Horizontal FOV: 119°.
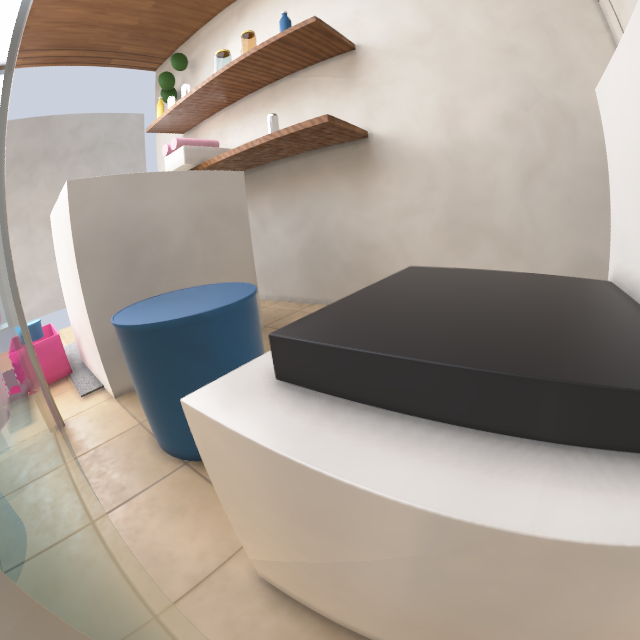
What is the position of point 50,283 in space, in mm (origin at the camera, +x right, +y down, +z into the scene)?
(-3860, -523, 3217)

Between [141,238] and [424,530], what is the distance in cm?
126.5

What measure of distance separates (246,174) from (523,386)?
7.571 ft

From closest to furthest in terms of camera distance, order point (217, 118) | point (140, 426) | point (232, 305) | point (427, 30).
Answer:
point (232, 305), point (140, 426), point (427, 30), point (217, 118)

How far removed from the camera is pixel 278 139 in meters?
1.389

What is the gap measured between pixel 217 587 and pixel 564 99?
2.015 meters

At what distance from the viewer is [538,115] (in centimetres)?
95.0

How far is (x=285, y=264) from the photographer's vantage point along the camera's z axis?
2.114 meters

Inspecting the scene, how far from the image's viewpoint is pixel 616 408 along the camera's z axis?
0.126 metres

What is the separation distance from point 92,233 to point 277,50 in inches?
54.68

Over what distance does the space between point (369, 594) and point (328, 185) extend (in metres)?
1.855

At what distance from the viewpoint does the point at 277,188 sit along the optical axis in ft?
6.395

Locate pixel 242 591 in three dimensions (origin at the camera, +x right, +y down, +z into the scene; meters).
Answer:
(-0.129, 0.452, 0.362)

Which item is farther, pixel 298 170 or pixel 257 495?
pixel 298 170

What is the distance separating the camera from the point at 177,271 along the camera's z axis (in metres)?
1.207

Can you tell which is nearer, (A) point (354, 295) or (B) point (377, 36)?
(A) point (354, 295)

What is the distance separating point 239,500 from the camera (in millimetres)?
282

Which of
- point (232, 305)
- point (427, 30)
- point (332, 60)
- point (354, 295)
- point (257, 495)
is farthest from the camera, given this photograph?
point (332, 60)

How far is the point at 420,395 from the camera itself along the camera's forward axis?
0.213 metres

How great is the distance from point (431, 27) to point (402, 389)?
186.3 centimetres

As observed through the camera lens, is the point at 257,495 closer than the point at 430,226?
Yes

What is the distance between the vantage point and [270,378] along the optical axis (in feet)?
1.013

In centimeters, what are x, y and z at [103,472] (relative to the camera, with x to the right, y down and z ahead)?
(-58.8, 41.4, 62.3)
